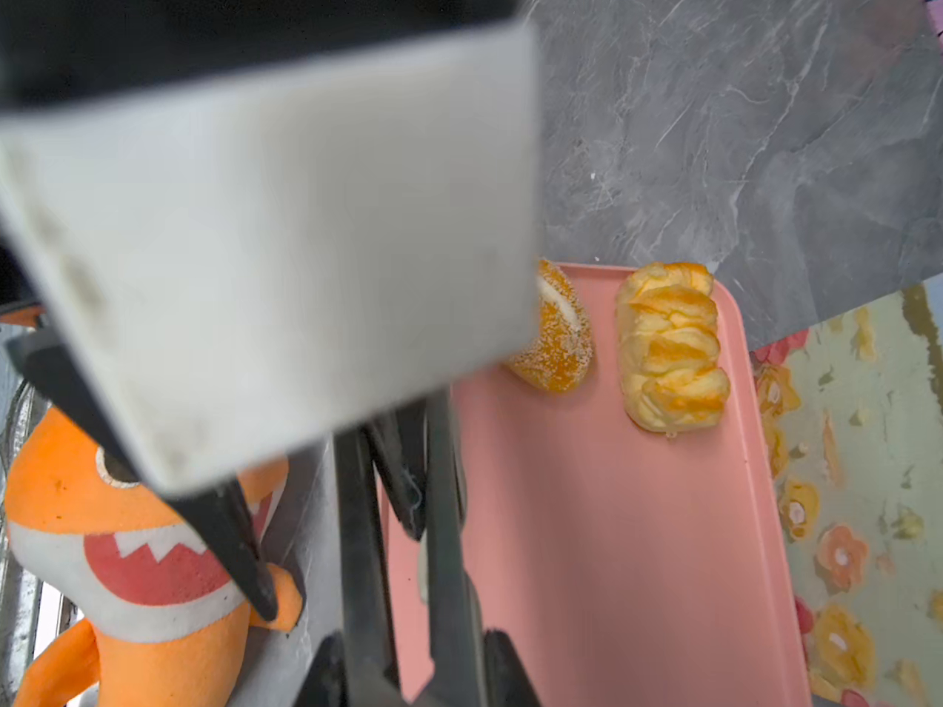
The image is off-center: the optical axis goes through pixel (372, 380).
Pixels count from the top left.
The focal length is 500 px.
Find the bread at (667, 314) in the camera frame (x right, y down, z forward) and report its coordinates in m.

[0.168, -0.037, 0.331]

